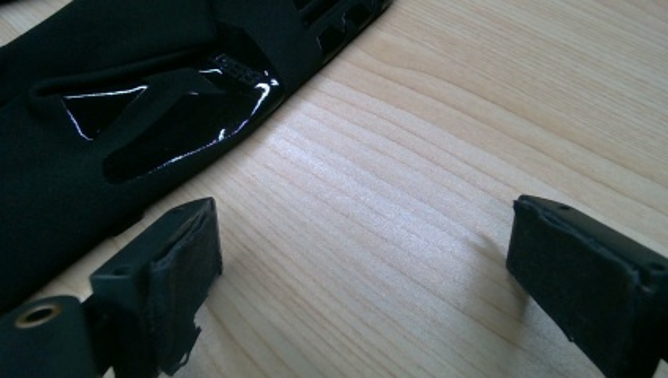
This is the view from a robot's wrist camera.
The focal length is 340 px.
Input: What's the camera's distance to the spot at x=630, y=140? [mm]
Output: 128 mm
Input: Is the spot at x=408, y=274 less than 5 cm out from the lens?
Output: Nope
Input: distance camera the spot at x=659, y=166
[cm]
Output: 12.3 cm
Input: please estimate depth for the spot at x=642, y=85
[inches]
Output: 5.5 in
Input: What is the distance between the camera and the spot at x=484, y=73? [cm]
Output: 14.2 cm
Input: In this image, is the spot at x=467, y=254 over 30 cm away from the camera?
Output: Nope
